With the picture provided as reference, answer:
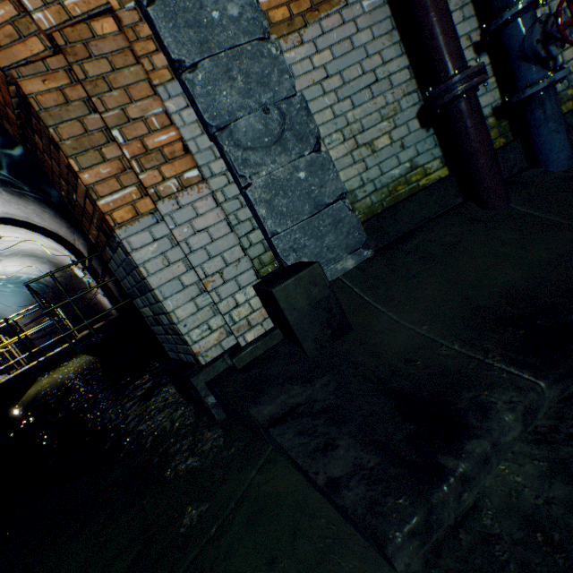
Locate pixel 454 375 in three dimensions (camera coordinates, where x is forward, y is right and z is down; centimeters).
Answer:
(121, 71, 38)

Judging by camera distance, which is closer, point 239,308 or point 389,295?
point 389,295

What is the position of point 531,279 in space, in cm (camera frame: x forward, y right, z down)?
(152, 130, -4)

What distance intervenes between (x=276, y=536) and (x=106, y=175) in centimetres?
214

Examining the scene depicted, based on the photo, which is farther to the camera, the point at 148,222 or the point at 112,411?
the point at 112,411

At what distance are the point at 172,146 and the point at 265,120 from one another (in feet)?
2.06

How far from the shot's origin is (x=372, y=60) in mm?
2191

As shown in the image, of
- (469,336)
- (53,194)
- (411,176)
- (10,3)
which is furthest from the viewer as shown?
(53,194)

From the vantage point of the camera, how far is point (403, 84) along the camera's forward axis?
2.25 metres

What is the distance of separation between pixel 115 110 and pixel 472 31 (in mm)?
2674

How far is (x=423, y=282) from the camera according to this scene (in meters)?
1.86

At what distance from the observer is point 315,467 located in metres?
1.12

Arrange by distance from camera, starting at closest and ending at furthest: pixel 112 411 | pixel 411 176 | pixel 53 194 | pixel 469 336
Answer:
pixel 469 336, pixel 411 176, pixel 112 411, pixel 53 194

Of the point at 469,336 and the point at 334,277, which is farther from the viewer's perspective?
the point at 334,277

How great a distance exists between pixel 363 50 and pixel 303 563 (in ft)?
9.96

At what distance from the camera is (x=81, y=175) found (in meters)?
1.77

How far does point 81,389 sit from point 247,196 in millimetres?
6886

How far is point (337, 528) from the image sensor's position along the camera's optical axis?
102 centimetres

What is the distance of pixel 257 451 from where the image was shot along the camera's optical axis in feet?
5.18

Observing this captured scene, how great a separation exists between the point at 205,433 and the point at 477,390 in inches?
68.0

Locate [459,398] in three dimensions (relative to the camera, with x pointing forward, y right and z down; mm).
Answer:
(1104, 667, 433)

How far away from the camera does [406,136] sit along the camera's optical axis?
7.62 ft

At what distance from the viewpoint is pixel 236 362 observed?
6.25 feet
